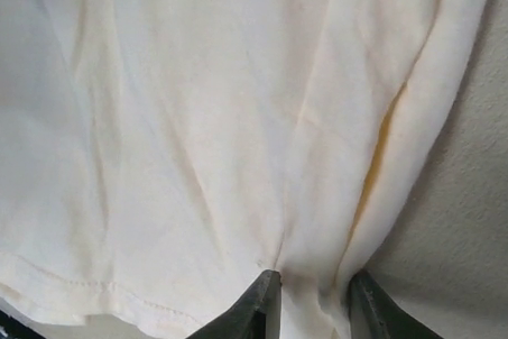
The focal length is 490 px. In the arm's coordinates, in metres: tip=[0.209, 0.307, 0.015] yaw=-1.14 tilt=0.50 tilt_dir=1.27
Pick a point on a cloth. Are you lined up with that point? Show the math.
Cloth: pixel (164, 135)
Spot straight below the gripper: (315, 280)
Error right in the image ≈ -0.049 m
Error up in the image ≈ 0.039 m
Image right, in the arm's axes = (cos(yaw), sin(yaw)) = (cos(-1.14), sin(-1.14)) = (0.418, -0.909)
Image up, in the arm's axes = (-sin(yaw), cos(yaw)) = (0.909, 0.418)
Move = error right * image right + error up * image up = -0.049 * (0.418, -0.909) + 0.039 * (0.909, 0.418) = (0.015, 0.061) m
Target = tip + move = (0.209, 0.307) + (0.015, 0.061) = (0.224, 0.368) m
Length of the move = sqrt(0.015^2 + 0.061^2) = 0.063 m
Lined up (within 0.02 m)? 0.063 >= 0.02, so no
